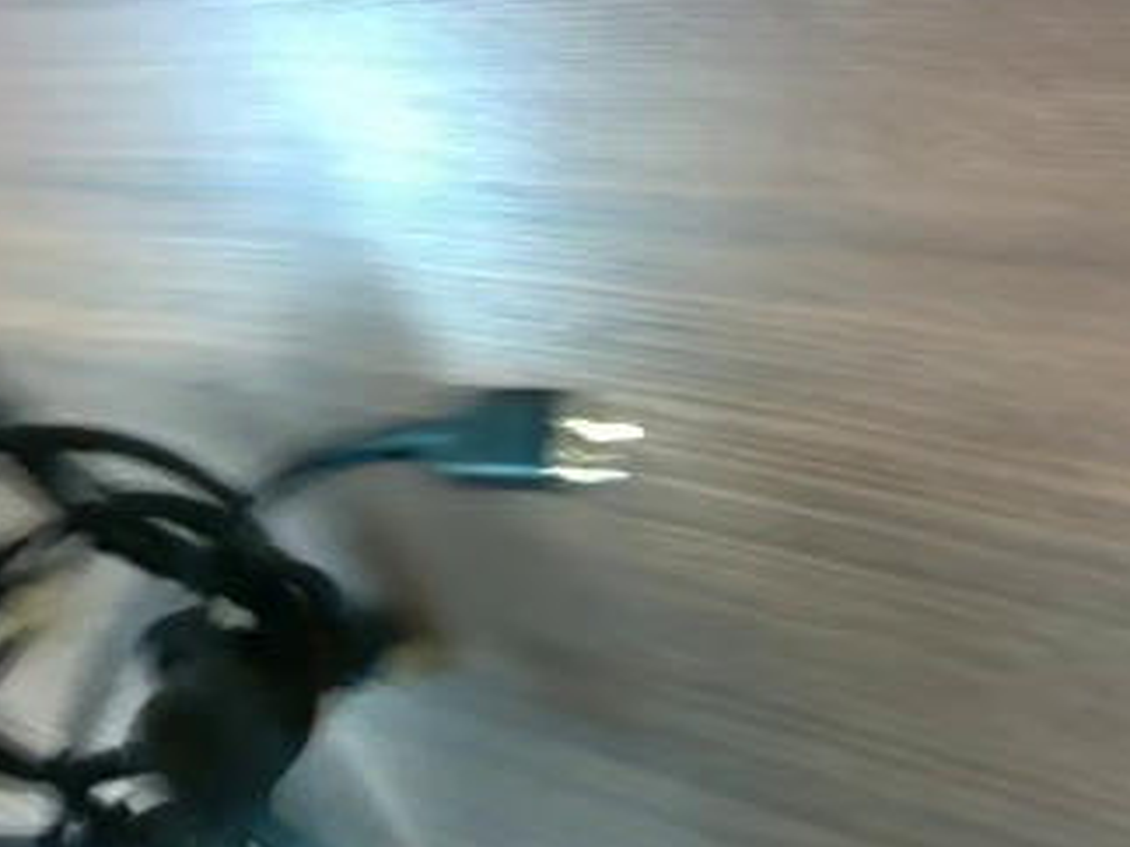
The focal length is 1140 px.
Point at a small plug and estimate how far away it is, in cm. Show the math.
Location: (519, 442)
Opposite edges: (531, 390), (531, 488)
Span in pixels = 488 − 390 = 98 px
True span ≈ 2.5 cm
Depth = focal length × true span / span in pixels = 1140 × 2.5 / 98 = 29.1 cm
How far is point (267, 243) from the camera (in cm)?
31.5
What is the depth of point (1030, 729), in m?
0.245
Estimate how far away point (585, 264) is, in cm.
27.3
